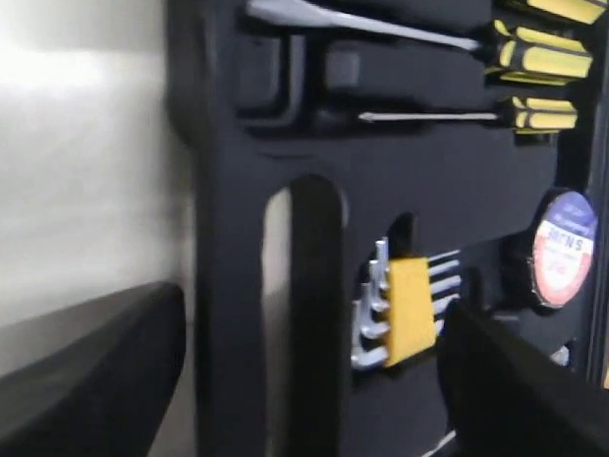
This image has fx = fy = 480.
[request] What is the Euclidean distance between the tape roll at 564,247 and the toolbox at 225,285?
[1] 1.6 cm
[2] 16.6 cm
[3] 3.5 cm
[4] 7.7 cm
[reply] [2]
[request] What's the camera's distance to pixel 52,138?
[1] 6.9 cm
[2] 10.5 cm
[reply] [2]
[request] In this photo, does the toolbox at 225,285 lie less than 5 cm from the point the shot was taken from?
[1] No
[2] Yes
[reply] [1]
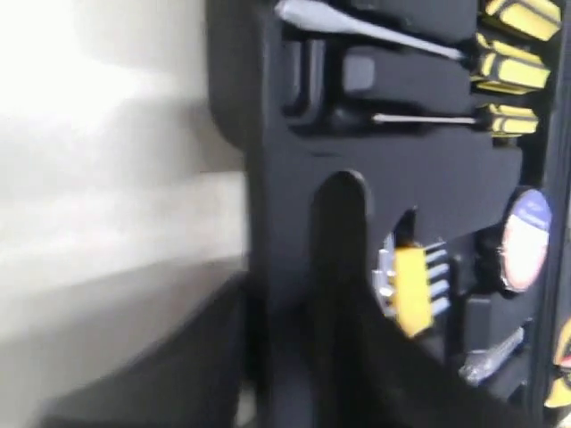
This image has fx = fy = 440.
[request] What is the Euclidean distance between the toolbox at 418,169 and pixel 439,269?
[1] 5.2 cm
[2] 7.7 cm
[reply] [1]
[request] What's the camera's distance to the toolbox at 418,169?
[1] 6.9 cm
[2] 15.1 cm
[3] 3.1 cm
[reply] [2]
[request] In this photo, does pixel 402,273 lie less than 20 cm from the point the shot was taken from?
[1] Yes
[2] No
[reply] [1]
